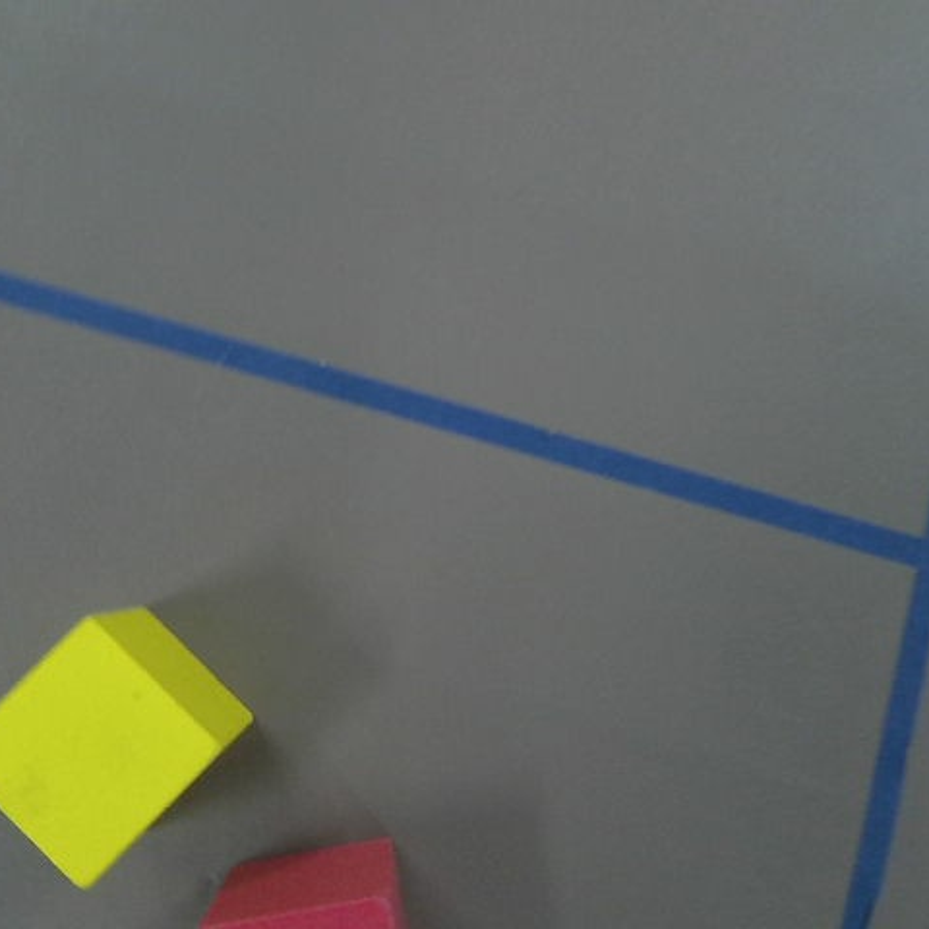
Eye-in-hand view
Measured across, the yellow block at x=120, y=717 comes to sixty-four millimetres.
The straight-line distance between the red block at x=345, y=885 and the yellow block at x=120, y=717 is seventy-six millimetres.
